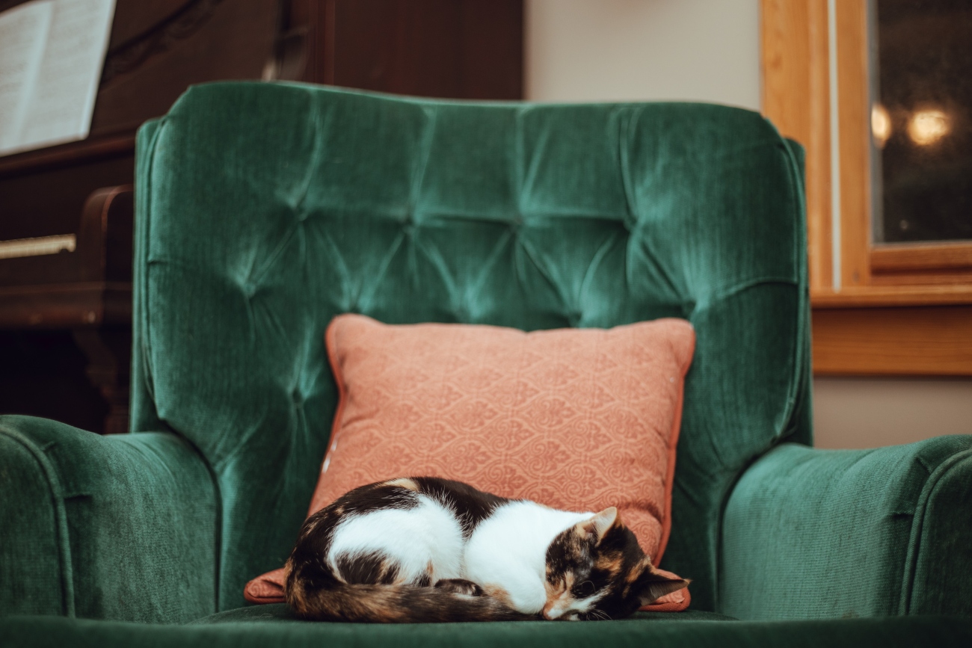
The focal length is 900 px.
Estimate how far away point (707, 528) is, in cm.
103.6
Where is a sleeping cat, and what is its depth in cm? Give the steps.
Position in the image: (463, 559)
Edge pixels: (294, 553), (687, 582)
Span in the image = √((687 - 294)² + (582 - 553)²) = 394 px
Real span ≈ 35.6 cm
Distance from the camera = focal length × real span / span in the image = 900 × 35.6 / 394 = 81.3 cm
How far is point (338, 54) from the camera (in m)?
1.382
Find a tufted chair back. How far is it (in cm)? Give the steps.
Position in the image: (463, 258)
Edge pixels: (137, 277), (803, 267)
Span in the image = √((803 - 137)² + (277 - 267)²) = 666 px
Real span ≈ 83.4 cm
Distance from the camera = focal length × real span / span in the image = 900 × 83.4 / 666 = 112.7 cm
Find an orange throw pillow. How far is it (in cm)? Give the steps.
Position in the image: (509, 415)
Edge pixels: (339, 412), (677, 424)
Span in the image = √((677 - 339)² + (424 - 412)²) = 338 px
Real span ≈ 36.3 cm
Distance from the camera = focal length × real span / span in the image = 900 × 36.3 / 338 = 96.7 cm
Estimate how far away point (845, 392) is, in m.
1.416
